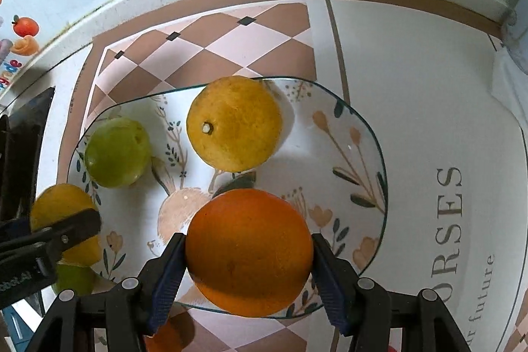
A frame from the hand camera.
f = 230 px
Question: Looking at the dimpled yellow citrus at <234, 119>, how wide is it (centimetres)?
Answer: Around 5.2 cm, I'd say.

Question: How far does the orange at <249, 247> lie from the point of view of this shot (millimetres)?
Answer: About 86 mm from the camera.

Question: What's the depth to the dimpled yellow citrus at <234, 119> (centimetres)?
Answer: The camera is 11.3 cm from the dimpled yellow citrus at <234, 119>.

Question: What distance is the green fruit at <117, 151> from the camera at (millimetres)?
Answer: The depth is 145 mm.

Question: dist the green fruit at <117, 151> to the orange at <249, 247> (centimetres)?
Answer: Roughly 11.8 cm in a straight line.

